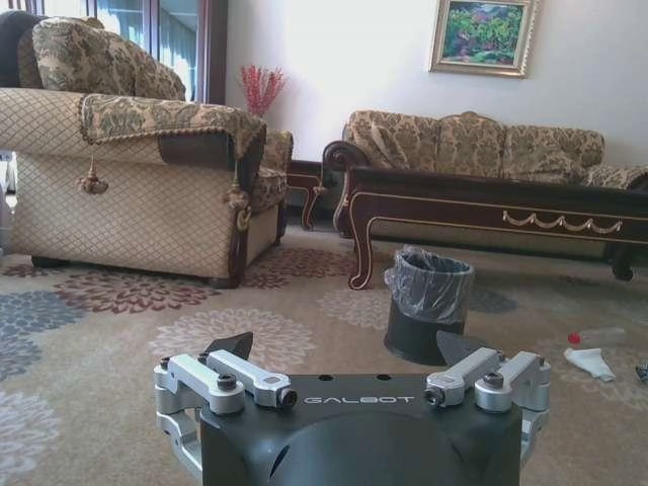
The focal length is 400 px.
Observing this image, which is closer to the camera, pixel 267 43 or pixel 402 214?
pixel 402 214

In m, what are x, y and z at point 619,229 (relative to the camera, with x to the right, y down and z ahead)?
(1.164, -0.075, 1.568)

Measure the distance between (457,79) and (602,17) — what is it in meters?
1.227

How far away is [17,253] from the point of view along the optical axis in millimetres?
1579

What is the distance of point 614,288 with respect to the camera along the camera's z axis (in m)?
2.103

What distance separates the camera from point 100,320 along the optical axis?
118.1cm

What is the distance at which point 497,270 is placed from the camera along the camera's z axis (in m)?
2.273

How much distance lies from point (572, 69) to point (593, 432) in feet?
11.462

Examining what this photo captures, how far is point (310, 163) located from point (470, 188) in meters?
1.509

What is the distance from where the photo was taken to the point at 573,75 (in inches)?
132.18

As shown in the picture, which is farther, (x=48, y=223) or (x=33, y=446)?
(x=48, y=223)

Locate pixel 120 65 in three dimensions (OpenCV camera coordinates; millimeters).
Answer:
(-865, -774, 1675)

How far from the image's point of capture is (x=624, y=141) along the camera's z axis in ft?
11.171

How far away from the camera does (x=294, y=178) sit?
2.920 meters

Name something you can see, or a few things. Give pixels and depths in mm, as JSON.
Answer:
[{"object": "trash bin", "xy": [426, 304], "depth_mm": 1059}, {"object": "carpet", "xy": [91, 376], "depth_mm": 895}]

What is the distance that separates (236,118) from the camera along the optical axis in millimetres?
1324

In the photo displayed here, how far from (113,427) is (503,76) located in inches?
148.16

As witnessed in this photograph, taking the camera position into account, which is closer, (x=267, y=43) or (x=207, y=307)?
(x=207, y=307)
